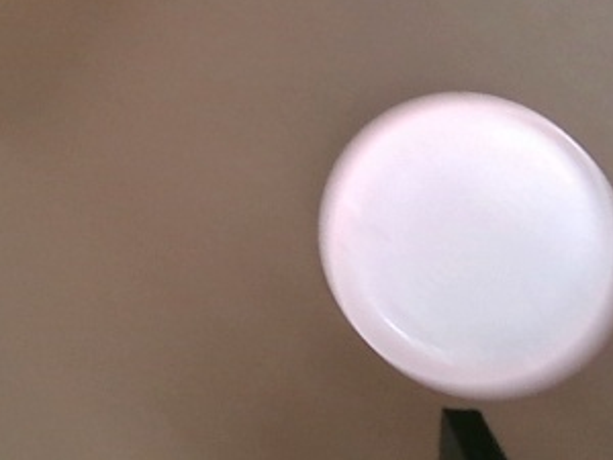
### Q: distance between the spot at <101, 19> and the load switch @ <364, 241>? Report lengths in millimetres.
This photo doesn't show any load switch.

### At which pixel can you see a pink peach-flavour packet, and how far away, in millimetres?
I don't see the pink peach-flavour packet anywhere in the frame.

### Give a pixel on the pink plate, and its distance along the optical axis in millimetres.
<475, 240>, 521 millimetres

